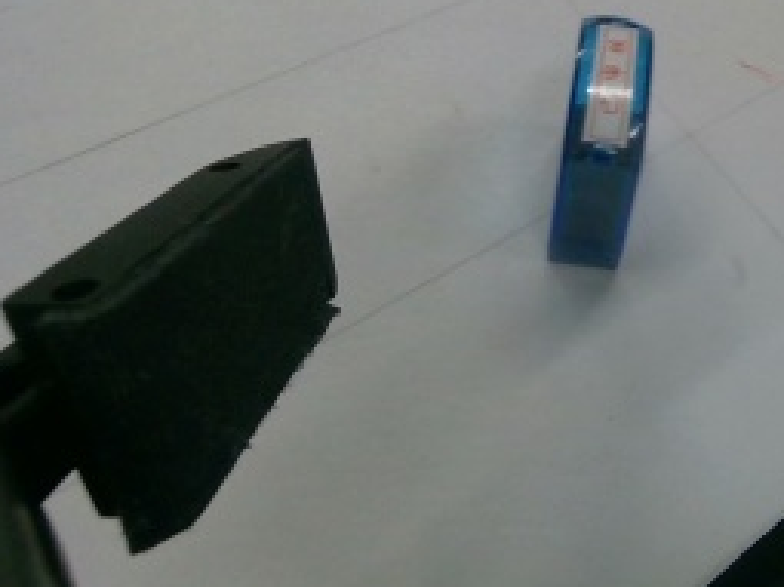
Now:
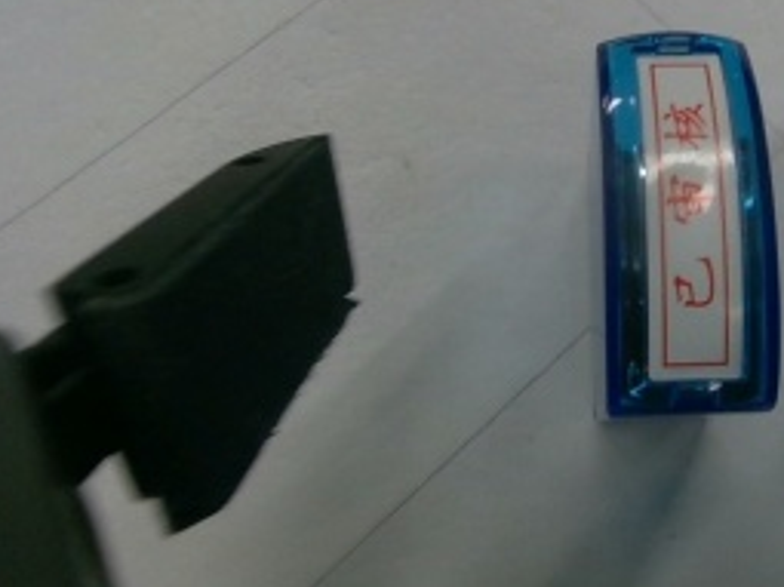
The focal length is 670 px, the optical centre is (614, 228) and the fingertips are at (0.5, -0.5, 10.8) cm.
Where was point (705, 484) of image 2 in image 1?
[609, 307]
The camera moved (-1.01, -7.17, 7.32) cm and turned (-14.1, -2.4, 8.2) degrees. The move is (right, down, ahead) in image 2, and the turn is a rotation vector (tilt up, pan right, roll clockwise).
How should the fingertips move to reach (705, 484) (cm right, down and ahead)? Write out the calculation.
Match in image 1: (609, 307)
Lens distortion: small
Without the rotation = (609, 307) rotated by (14.1, 2.4, -8.2) degrees = (637, 140)
Shift in y = 140 - 484 = -344 px
Pixels from centre = 140 - 228 = -88 px
Depth = (focal length · move down - pixels from centre · move ahead) / shift = (670 · (-7.17) - (-88) · 7.32) / (-344) = (-4803.9 - (-644.16)) / (-344) = -4159.74 / (-344) = 12.1 cm
Right of the camera = (x - centre x) · depth / focal length = (705 - 614) · 12.1 / 670 = 1.6 cm
Down from the camera = (y - centre y) · depth / focal length = (484 - 228) · 12.1 / 670 = 4.6 cm
Offset = (right, down, depth) - fingertips = (1.6, 4.6, 12.1) - (0.5, -0.5, 10.8) = (1.1, 5.1, 1.3) cm
Between the fingers? no
